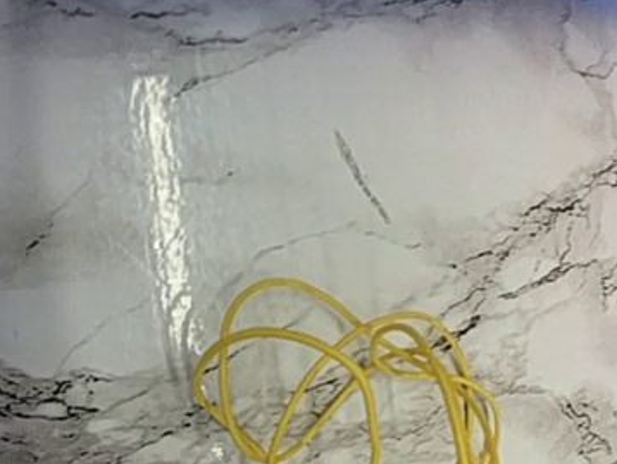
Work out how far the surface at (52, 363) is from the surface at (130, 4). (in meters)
0.089 m
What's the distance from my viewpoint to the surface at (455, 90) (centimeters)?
16.8 cm
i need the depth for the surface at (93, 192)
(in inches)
5.1 in
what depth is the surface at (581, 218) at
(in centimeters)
18.9 cm
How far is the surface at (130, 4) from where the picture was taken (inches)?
5.2 in
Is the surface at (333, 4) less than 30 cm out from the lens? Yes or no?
yes
